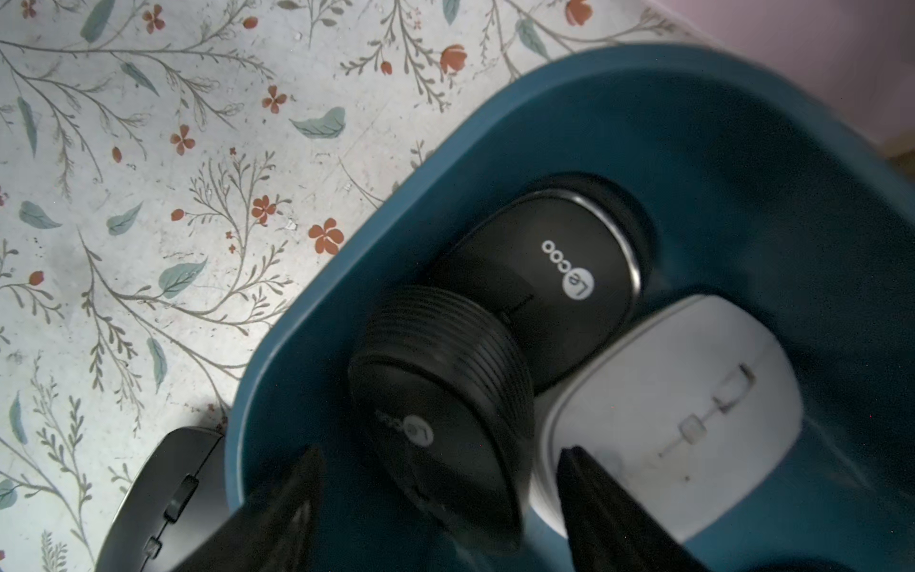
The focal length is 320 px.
The along-axis distance from the fingertips to the grey mouse seen at [173, 509] works out to 1.9 cm.
In the plane perpendicular to the gripper's axis, the tool must move to align with the grey mouse seen at [173, 509] by 11.8 cm left and 5.7 cm down.
